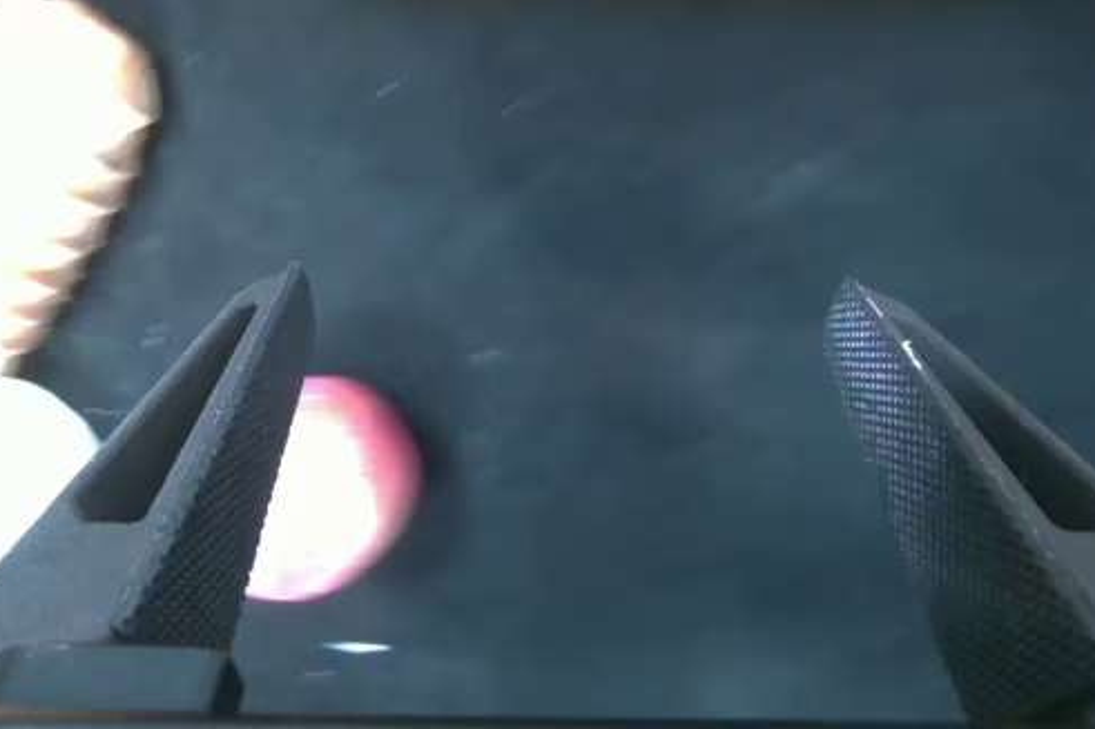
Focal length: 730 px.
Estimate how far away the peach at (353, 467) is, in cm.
24.0
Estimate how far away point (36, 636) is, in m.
0.066
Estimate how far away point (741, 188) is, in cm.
23.8
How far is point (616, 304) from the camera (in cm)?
25.3
